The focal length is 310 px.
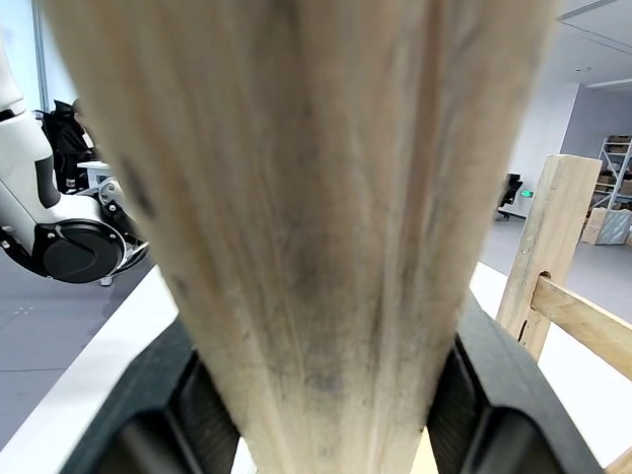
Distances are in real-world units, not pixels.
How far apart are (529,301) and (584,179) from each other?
78 mm

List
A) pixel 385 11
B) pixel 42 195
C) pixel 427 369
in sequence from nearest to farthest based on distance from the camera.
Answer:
pixel 385 11, pixel 427 369, pixel 42 195

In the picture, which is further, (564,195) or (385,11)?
(564,195)

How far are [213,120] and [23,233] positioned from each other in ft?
1.139

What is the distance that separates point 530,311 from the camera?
19.1 cm

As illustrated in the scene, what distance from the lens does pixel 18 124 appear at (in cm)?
25.5

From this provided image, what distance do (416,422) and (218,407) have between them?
4.3 cm

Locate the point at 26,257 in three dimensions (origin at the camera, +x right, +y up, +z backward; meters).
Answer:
(-0.269, -0.019, -0.291)

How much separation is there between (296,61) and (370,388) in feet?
0.189

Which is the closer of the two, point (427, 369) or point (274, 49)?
point (274, 49)

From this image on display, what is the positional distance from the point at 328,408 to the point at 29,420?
1.094 ft

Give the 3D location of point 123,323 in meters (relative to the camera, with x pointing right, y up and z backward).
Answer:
(-0.241, -0.108, -0.387)

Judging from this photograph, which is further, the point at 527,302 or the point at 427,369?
the point at 527,302

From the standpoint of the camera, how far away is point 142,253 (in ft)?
1.145

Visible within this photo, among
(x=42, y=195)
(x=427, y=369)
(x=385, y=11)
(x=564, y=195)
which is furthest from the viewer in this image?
(x=42, y=195)

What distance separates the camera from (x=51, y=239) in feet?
0.949

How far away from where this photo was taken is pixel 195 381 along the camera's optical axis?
0.058 m

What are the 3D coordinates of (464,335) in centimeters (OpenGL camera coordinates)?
(3.0, -2.0, -6.0)

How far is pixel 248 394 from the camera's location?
0.203ft

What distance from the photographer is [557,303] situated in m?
0.176

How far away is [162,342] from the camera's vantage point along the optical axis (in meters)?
0.064

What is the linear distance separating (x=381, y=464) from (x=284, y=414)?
1.15 inches

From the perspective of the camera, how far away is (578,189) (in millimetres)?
173
